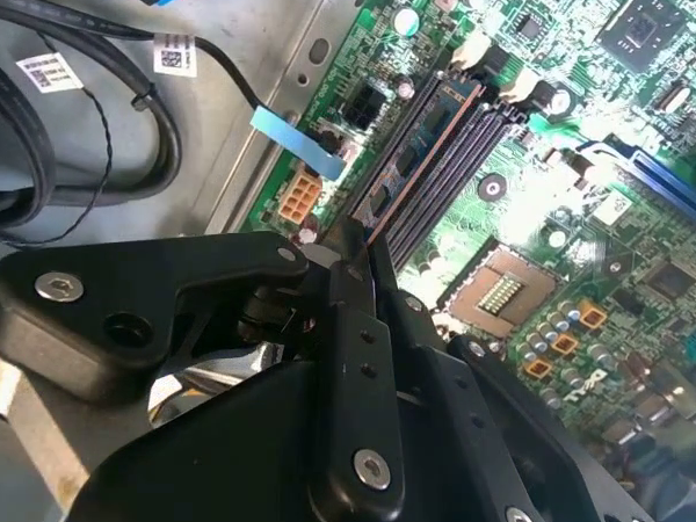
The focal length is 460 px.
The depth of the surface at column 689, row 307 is 0.225 m.
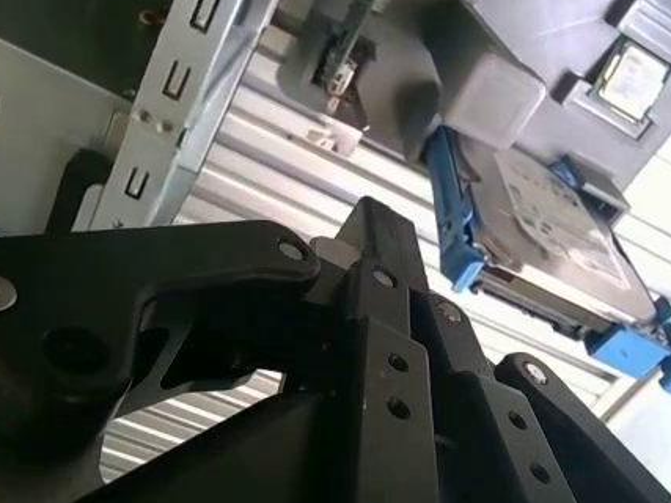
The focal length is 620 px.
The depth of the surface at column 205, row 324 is 0.100 m.
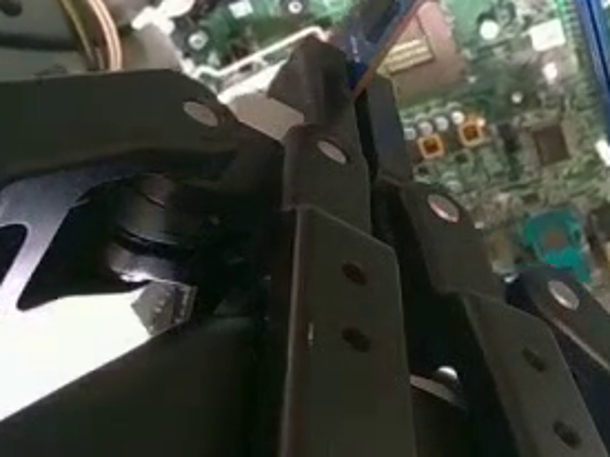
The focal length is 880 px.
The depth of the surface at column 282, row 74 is 0.145 m.
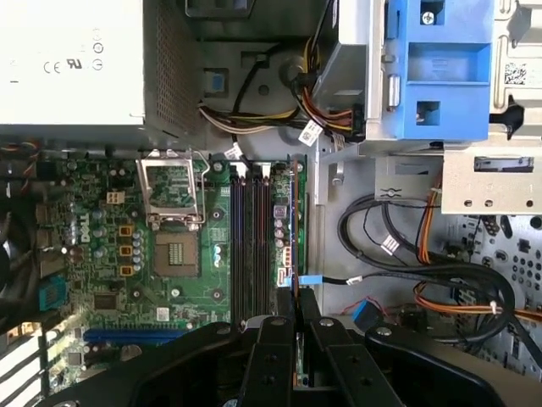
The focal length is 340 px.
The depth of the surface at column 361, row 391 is 0.076 m.
